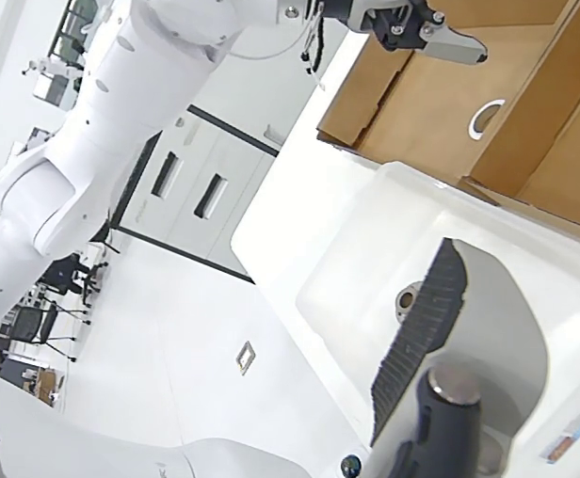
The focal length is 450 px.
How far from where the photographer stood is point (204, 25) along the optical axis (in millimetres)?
398

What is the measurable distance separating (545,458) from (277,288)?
1.758 ft

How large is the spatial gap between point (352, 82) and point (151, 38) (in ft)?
1.27

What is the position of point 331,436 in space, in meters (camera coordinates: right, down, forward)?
(0.126, 0.691, 1.565)

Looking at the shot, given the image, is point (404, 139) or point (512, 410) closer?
point (512, 410)

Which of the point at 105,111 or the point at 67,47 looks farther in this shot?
the point at 67,47

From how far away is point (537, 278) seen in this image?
1.432 feet

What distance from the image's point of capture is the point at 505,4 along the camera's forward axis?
56.7cm

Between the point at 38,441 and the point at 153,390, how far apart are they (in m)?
2.80

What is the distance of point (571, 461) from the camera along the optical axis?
328mm

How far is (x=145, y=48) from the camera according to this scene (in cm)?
40.9

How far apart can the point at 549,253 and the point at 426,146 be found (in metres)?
0.23

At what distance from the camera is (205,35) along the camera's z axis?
1.342 ft

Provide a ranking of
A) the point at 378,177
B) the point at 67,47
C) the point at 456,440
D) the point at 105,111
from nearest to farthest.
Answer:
the point at 456,440
the point at 105,111
the point at 378,177
the point at 67,47

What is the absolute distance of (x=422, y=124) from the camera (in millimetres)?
642

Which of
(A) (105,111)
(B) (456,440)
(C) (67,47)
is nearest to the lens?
(B) (456,440)

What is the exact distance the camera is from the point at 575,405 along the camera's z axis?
294 millimetres

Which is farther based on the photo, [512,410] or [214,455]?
[214,455]

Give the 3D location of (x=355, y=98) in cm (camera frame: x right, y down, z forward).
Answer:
(9.0, -21.4, 72.5)

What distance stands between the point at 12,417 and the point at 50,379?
4617mm

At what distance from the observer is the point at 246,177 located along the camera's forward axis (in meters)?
1.15

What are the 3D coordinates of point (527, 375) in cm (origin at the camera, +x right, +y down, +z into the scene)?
(4.1, 2.4, 8.4)

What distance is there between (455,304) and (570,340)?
1.204 ft
